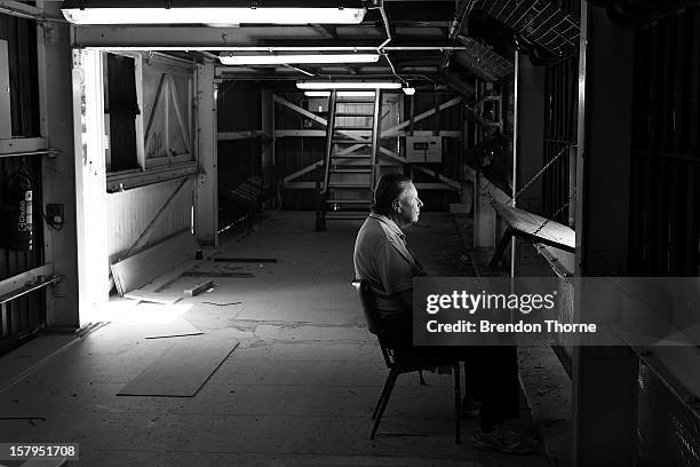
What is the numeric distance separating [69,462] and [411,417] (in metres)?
2.03

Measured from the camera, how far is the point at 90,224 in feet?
26.5

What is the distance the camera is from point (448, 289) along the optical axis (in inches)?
332

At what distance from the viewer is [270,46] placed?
8438 mm

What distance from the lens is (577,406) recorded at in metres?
4.38

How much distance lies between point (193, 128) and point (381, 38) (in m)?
4.41

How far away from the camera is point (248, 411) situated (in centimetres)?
567

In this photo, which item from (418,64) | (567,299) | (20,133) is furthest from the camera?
(418,64)

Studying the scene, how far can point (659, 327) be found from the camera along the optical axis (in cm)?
403

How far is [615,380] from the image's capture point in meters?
4.32

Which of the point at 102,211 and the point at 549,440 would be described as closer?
the point at 549,440

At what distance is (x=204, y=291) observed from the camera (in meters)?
9.80

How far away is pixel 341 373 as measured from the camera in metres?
6.54

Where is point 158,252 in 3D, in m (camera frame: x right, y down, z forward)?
(-2.33, 0.23, 10.82)

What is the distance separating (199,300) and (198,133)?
13.9 feet

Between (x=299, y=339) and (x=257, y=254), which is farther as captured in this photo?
(x=257, y=254)

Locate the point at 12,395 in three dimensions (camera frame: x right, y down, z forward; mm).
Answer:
(-2274, 1089, 5988)

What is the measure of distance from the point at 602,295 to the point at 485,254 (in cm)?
762

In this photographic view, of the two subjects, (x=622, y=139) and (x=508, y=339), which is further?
(x=508, y=339)

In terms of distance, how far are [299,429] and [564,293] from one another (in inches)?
92.2

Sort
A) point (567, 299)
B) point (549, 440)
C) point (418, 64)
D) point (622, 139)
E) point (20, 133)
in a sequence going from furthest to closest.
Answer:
point (418, 64) → point (20, 133) → point (567, 299) → point (549, 440) → point (622, 139)

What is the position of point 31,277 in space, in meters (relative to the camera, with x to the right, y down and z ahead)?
(-2.63, 0.36, 7.34)

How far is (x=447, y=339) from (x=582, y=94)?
160 cm
